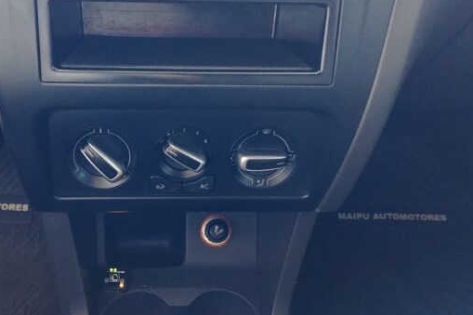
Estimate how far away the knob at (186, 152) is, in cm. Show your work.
Endpoints: (186, 128), (186, 182)
Real span ≈ 3.5 cm
Span in the image = 182 − 128 = 54 px
Focal length ≈ 660 px
Distance = focal length × real span / span in the image = 660 × 3.5 / 54 = 42.8 cm
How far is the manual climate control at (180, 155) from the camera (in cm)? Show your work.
Endpoints: (184, 128), (184, 181)
Real span ≈ 3.4 cm
Span in the image = 181 − 128 = 53 px
Distance = focal length × real span / span in the image = 660 × 3.4 / 53 = 42.3 cm
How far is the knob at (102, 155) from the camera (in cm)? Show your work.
Endpoints: (102, 129), (102, 189)
Real span ≈ 3.9 cm
Span in the image = 189 − 129 = 60 px
Distance = focal length × real span / span in the image = 660 × 3.9 / 60 = 42.9 cm
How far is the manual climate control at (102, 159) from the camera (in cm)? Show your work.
Endpoints: (102, 129), (102, 189)
Real span ≈ 3.9 cm
Span in the image = 189 − 129 = 60 px
Distance = focal length × real span / span in the image = 660 × 3.9 / 60 = 42.9 cm
